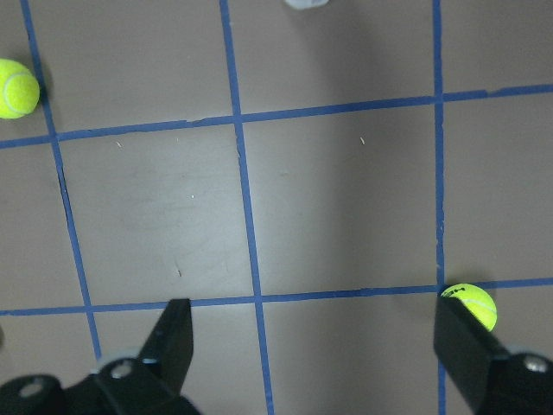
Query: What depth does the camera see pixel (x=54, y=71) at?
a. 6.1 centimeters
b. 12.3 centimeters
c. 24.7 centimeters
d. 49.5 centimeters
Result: d
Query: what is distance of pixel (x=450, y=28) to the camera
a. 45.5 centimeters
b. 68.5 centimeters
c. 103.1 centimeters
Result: a
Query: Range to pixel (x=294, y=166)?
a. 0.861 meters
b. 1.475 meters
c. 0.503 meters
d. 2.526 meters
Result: c
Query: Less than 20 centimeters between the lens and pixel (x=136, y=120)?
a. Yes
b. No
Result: b
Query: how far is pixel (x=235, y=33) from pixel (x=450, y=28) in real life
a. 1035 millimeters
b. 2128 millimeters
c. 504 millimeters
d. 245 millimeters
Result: d
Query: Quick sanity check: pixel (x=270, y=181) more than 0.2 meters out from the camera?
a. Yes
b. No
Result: a
